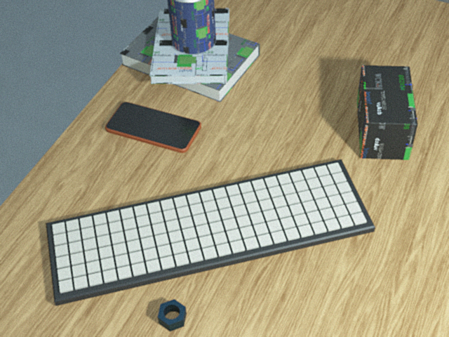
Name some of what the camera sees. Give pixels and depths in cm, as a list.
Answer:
- box (386, 112): 101.6 cm
- phone (153, 127): 110.8 cm

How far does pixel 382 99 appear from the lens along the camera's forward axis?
3.395ft

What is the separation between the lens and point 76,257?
93.9 centimetres

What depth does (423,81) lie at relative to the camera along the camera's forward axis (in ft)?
3.838

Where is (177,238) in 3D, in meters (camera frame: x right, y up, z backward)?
(-0.063, -0.094, -0.954)

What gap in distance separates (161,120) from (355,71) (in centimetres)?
33.8

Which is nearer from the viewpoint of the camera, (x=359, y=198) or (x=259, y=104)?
(x=359, y=198)

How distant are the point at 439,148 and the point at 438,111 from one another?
0.081 meters

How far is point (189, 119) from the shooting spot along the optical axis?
1.117 meters

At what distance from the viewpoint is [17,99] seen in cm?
222.3

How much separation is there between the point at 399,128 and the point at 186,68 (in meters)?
0.355

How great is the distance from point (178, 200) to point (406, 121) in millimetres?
341

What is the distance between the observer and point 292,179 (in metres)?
1.019

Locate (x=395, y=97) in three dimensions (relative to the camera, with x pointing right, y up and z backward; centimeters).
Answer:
(24.9, 10.4, -103.7)

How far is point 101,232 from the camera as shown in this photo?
96.5 cm

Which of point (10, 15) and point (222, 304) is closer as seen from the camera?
point (222, 304)

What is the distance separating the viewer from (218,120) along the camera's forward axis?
1.125 meters

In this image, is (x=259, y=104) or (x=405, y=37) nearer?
(x=259, y=104)
